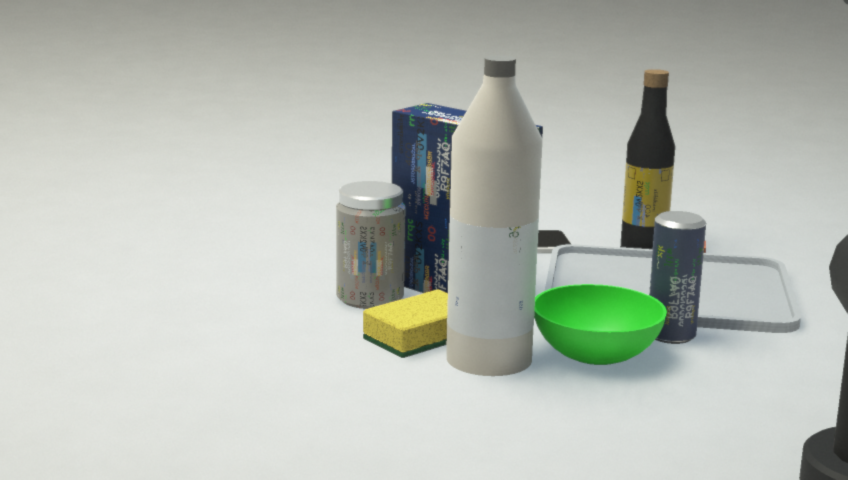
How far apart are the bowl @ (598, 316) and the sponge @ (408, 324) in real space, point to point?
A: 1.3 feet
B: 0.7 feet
B
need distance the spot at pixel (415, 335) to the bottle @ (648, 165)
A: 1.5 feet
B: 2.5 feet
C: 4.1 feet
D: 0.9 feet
A
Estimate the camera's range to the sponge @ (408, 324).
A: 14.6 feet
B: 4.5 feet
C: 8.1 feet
B
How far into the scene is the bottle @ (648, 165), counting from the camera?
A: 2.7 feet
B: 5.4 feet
B
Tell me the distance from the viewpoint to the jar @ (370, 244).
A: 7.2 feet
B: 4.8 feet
B
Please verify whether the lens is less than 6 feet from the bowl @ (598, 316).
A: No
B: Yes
B
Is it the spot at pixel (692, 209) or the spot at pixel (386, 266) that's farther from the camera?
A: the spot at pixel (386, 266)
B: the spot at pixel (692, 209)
B
